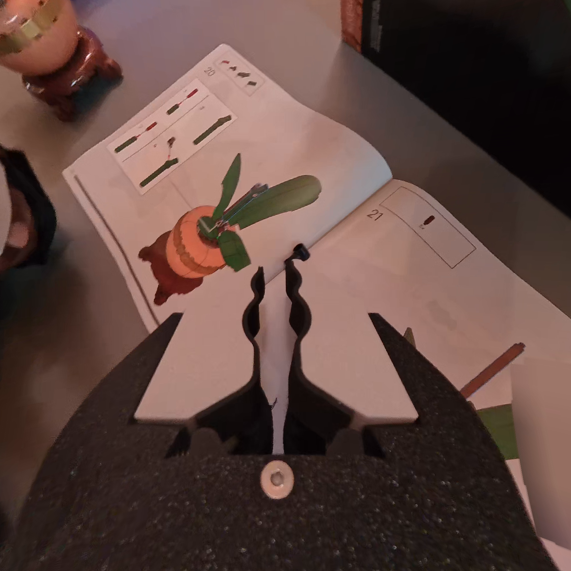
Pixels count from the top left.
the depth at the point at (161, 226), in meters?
0.197 m

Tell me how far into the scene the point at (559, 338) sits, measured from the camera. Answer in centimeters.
13.6 cm

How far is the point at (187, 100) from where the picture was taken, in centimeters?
22.8 cm

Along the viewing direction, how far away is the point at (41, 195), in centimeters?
18.0 cm

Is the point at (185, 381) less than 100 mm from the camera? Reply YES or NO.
YES

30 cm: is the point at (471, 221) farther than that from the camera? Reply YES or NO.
NO

